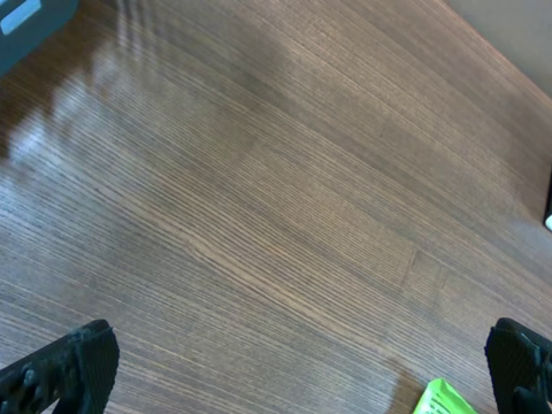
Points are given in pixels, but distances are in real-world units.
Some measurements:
Operator: distance between the point at (390,31) and the point at (408,354)?
Robot: Approximately 30.3 centimeters.
Operator: For this image, determine the depth of the point at (439,327).
Robot: Close to 30.2 centimeters.
Operator: Quick sanity check: the point at (408,354) more than 70 centimeters out from the camera?
Robot: No
Operator: Compute the depth of the point at (390,31) in camera coordinates.
Robot: Its depth is about 36.5 centimeters.
